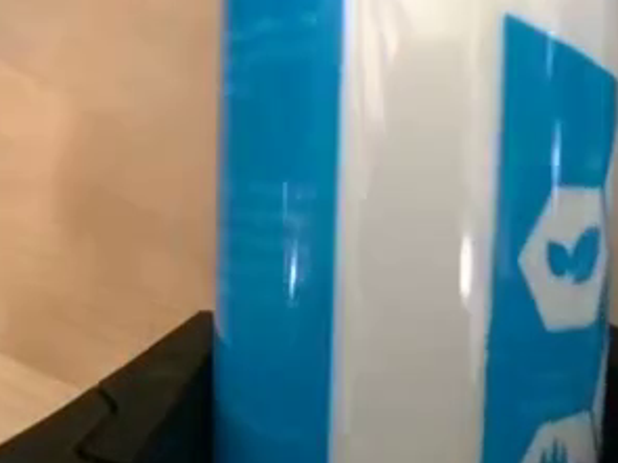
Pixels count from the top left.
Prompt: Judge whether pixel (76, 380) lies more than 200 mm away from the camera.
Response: no

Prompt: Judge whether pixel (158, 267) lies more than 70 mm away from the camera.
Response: yes

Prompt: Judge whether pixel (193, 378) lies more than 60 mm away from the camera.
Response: yes

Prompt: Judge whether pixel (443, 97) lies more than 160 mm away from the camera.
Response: no

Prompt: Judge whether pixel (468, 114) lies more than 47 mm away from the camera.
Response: yes

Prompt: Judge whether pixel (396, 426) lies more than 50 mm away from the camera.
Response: yes

